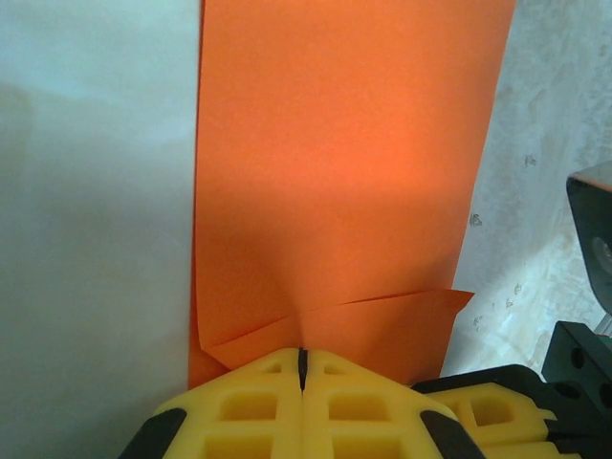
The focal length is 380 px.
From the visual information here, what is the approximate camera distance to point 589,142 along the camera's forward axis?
0.233 meters

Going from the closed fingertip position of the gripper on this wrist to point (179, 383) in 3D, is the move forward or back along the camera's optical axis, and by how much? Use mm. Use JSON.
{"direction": "back", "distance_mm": 19}

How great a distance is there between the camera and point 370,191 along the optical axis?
0.326 feet

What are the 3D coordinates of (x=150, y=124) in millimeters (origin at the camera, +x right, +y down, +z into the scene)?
(-24, -17, 60)

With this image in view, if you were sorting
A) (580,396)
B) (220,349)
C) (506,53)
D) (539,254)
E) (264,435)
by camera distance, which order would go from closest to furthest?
(264,435)
(220,349)
(580,396)
(506,53)
(539,254)

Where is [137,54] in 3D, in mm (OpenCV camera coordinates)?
(-25, -27, 57)

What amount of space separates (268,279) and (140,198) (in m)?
0.033

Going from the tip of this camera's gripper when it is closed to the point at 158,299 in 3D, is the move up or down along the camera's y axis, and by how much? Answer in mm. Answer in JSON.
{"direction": "up", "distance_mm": 22}

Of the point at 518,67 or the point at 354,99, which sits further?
the point at 518,67

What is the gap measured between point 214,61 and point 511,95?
0.418 ft

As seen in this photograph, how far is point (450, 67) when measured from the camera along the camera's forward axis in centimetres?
11.1

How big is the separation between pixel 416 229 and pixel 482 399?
5.4cm

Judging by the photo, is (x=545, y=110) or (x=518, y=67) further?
(x=545, y=110)

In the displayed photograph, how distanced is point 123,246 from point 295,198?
0.120 feet

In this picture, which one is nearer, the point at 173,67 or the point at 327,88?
the point at 173,67

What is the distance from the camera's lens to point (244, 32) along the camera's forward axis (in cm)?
6.7

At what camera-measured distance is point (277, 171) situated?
0.257ft

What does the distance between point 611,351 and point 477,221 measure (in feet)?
0.195

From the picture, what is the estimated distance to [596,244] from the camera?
9.4 centimetres

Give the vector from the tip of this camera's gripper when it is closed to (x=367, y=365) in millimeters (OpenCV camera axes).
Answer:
(20, 7, 23)

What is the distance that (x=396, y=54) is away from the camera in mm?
94

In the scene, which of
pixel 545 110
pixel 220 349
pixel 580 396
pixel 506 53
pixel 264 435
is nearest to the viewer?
pixel 264 435

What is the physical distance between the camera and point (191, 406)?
0.213 feet

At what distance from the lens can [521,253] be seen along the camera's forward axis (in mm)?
194

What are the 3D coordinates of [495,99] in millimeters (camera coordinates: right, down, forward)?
(72, -49, 137)

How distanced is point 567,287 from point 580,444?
23.4 cm

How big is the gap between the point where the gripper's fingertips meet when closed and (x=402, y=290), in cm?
4.5
